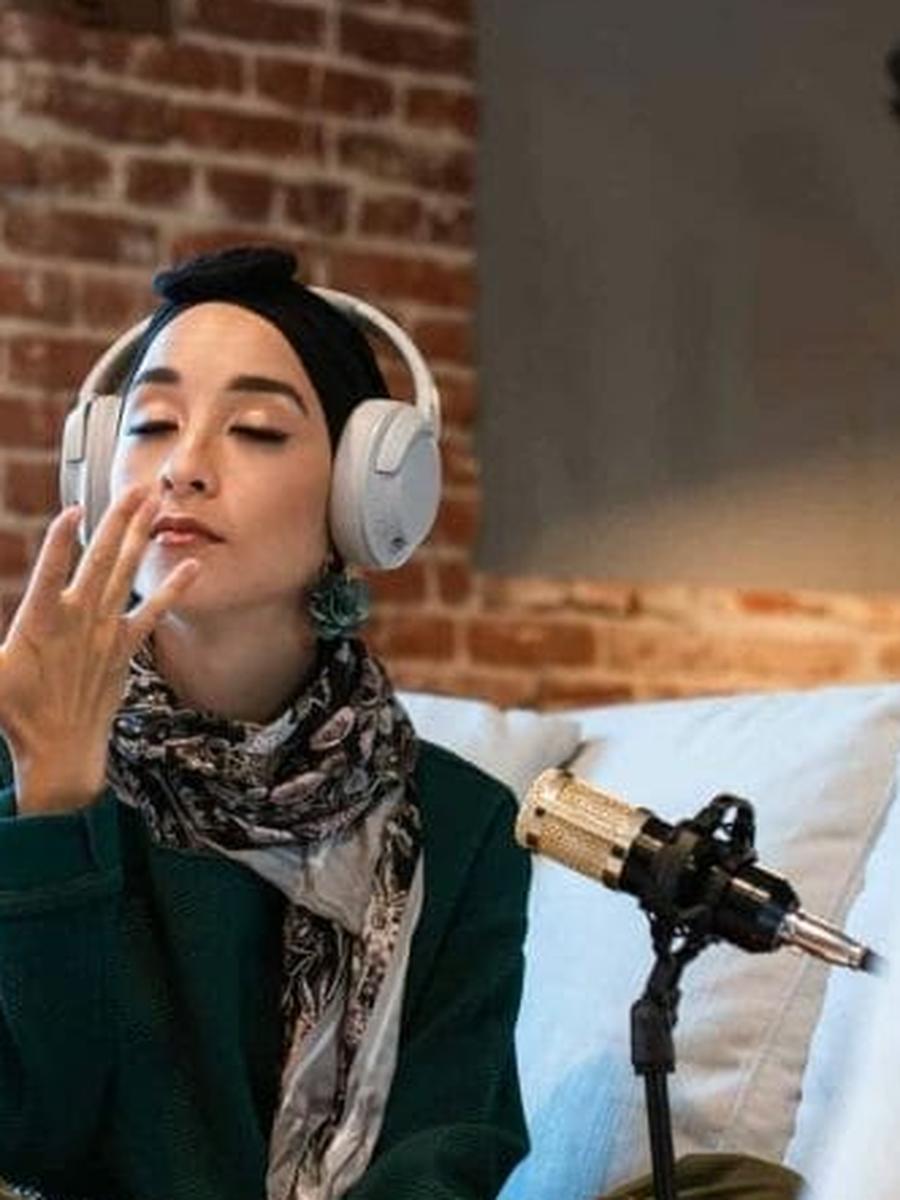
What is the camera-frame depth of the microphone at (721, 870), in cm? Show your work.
Edges: (519, 808), (880, 959)
Physical span across the line of sight ≈ 20.7 cm
Apparent span = √((880 − 519)² + (959 − 808)²) = 391 px
Focal length ≈ 2510 px
Distance = focal length × physical span ÷ apparent span = 2510 × 20.7 ÷ 391 = 132.9 cm
